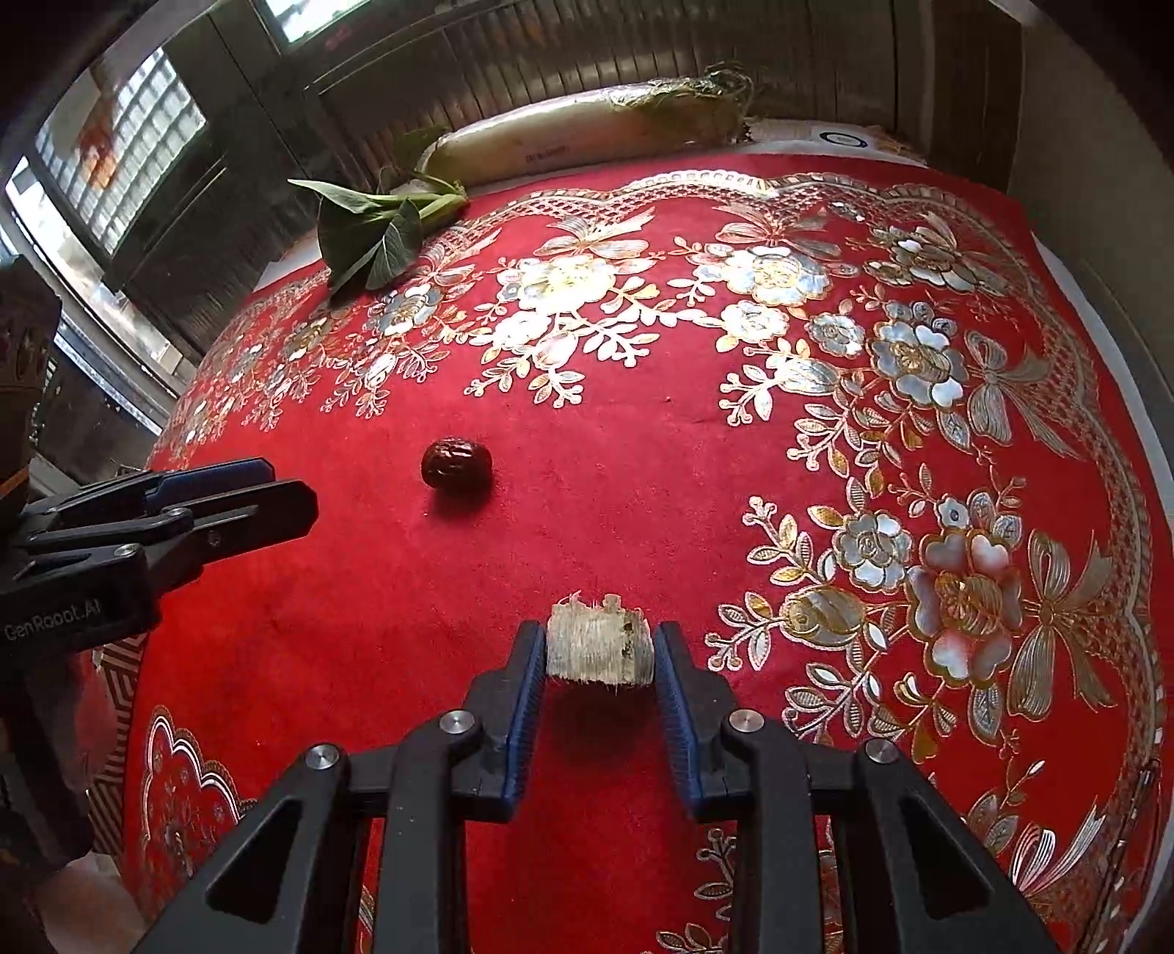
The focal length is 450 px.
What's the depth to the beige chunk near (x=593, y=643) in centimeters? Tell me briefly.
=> Roughly 11.0 cm from the viewpoint.
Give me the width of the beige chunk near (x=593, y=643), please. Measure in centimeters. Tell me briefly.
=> 2.7 cm or so.
